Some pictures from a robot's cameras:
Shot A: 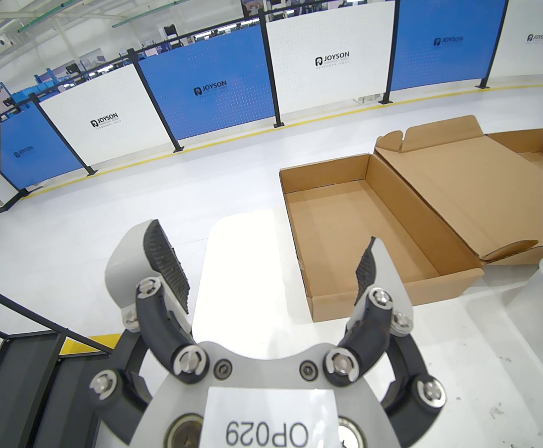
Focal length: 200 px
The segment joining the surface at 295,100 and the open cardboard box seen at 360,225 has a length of 2.67 metres.
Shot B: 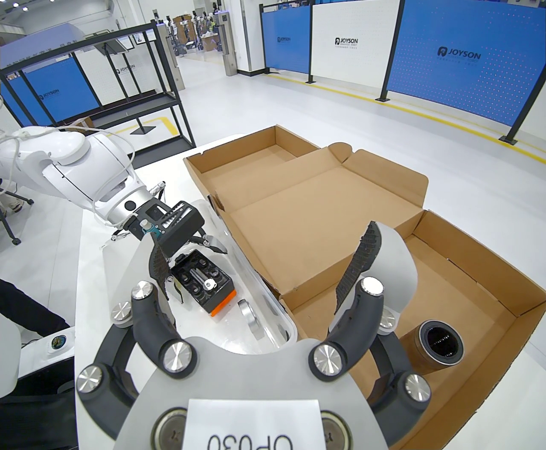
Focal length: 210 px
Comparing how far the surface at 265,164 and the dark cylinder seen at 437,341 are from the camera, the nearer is the dark cylinder seen at 437,341.
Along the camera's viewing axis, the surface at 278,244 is 0.36 metres out.
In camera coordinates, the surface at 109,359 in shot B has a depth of 0.07 metres.
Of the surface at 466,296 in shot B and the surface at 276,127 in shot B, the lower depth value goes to the surface at 466,296 in shot B.
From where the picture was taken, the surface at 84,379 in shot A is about 0.79 metres away.
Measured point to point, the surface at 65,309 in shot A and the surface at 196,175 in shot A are 1.51 metres apart.
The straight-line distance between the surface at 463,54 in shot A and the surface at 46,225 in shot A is 5.27 metres.
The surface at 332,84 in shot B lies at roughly 2.96 metres from the camera.
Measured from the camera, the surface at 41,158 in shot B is 0.25 metres away.
